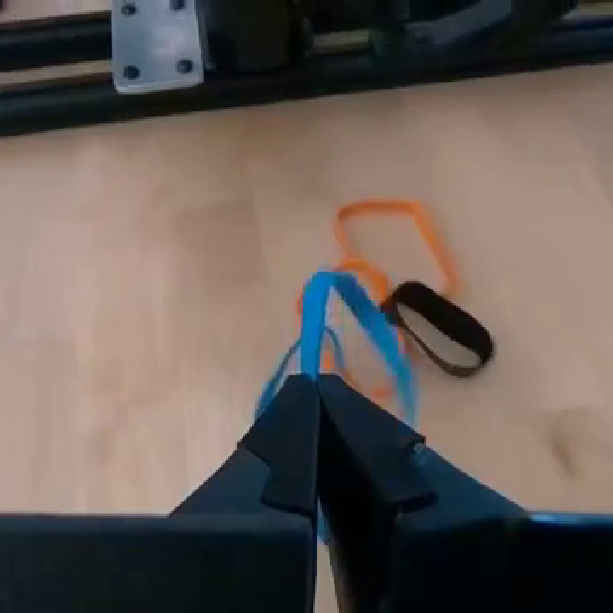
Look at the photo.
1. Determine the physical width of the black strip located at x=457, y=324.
Roughly 27 mm.
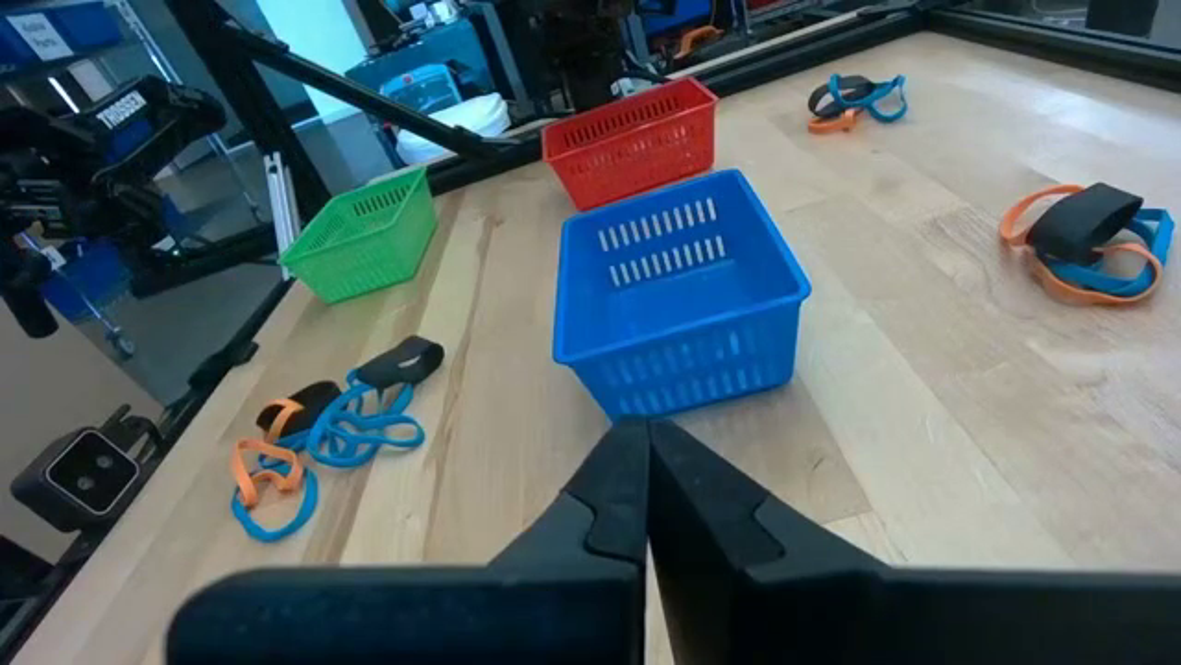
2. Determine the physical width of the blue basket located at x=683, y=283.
Roughly 114 mm.
